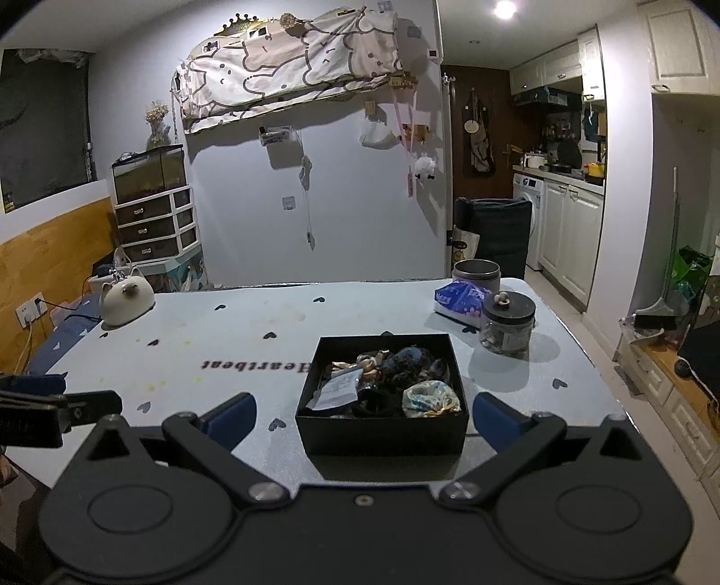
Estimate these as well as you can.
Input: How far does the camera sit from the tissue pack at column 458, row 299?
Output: 25.4 in.
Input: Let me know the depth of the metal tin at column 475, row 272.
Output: 29.8 in.
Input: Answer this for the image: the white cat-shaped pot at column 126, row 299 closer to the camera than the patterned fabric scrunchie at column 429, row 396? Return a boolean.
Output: False
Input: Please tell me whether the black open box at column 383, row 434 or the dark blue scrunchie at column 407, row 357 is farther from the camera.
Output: The dark blue scrunchie.
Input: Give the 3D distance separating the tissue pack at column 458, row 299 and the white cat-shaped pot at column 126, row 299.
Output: 33.0 in.
